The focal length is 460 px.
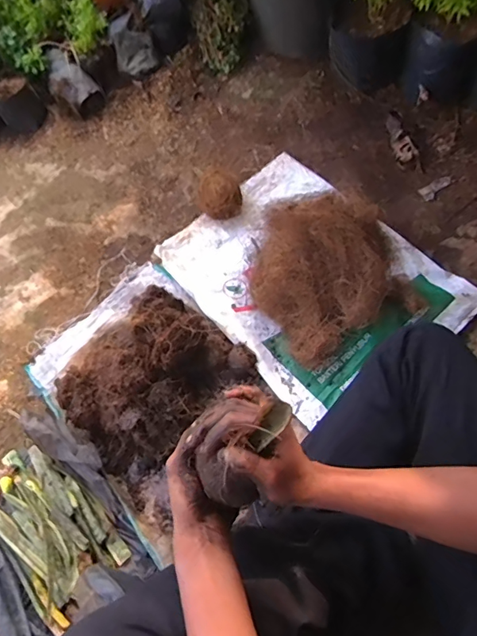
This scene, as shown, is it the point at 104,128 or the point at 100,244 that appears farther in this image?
the point at 104,128

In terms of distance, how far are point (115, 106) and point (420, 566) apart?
112.1cm

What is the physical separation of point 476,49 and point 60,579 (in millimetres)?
1135

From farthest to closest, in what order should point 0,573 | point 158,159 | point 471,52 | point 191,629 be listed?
point 158,159 > point 471,52 > point 0,573 > point 191,629

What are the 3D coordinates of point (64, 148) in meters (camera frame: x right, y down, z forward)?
(-0.413, -0.403, 1.096)

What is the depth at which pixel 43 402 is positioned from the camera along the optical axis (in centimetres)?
84.2

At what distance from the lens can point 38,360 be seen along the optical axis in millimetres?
843

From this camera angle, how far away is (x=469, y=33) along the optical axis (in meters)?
0.842

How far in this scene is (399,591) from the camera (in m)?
0.499

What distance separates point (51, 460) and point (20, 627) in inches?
9.13

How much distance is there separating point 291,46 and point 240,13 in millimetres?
139

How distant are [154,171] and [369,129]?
0.480 m

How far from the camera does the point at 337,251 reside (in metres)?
0.758

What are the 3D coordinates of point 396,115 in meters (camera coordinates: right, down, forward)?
(0.348, -0.447, 1.017)

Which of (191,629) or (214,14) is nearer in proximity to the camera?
(191,629)

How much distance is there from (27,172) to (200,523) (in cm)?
94.0

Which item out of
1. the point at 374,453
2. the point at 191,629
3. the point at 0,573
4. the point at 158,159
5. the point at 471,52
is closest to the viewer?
the point at 191,629

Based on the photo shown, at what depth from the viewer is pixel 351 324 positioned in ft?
2.508

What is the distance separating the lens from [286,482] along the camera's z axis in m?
0.411

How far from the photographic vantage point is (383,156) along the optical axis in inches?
37.64

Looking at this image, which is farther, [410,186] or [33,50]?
[33,50]

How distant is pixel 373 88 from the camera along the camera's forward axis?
3.304 ft

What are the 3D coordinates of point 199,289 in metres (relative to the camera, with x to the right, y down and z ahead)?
(-0.073, -0.054, 0.869)
